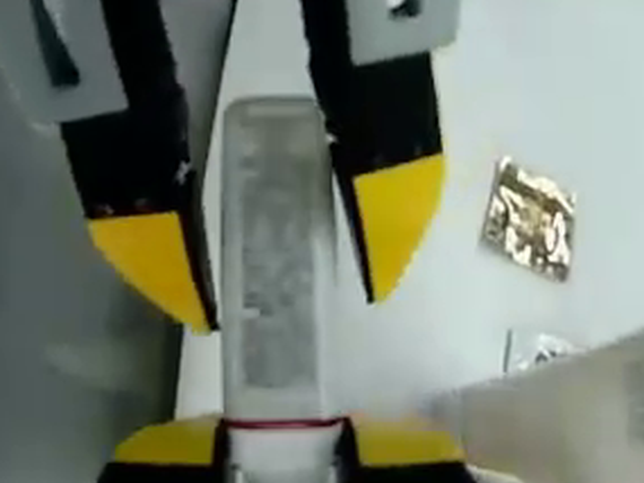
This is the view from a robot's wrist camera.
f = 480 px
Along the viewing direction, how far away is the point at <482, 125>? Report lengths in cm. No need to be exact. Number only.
29
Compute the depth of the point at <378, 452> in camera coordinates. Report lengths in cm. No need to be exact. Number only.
9
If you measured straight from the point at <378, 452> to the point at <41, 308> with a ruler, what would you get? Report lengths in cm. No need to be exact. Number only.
17
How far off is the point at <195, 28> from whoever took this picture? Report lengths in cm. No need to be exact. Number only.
28
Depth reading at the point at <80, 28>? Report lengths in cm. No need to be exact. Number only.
7
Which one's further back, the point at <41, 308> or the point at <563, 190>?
point at <563, 190>
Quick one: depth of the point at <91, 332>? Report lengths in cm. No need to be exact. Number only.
21
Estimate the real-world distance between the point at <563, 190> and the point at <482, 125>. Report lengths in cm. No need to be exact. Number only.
7
